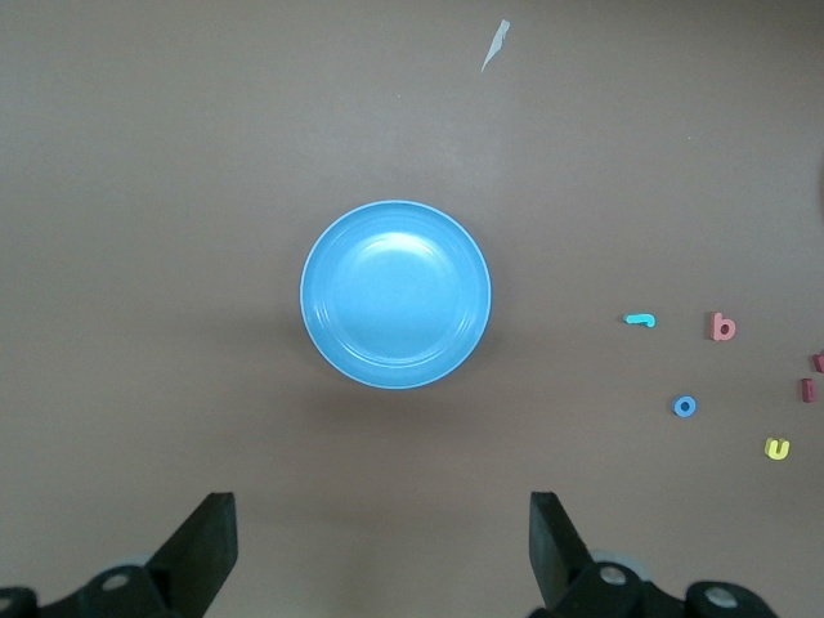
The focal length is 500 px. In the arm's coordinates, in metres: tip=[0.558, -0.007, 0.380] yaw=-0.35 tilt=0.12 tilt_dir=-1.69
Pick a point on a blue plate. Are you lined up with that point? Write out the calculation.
Blue plate: pixel (394, 294)
Going straight down, the gripper lands at: (396, 301)
Error right in the picture ≈ -0.002 m
Error up in the picture ≈ 0.008 m
Picture right, in the arm's axes = (cos(yaw), sin(yaw)) = (cos(-0.35), sin(-0.35)) = (0.939, -0.343)
Picture up, in the arm's axes = (-sin(yaw), cos(yaw)) = (0.343, 0.939)
Move = error right × picture right + error up × picture up = -0.002 × (0.939, -0.343) + 0.008 × (0.343, 0.939) = (0.001, 0.008) m
Target = tip + move = (0.558, -0.007) + (0.001, 0.008) = (0.559, 0.001) m
Length of the move = √(0.001² + 0.008²) = 0.008 m
Lined up (within 0.02 m)? 0.008 < 0.02, so yes
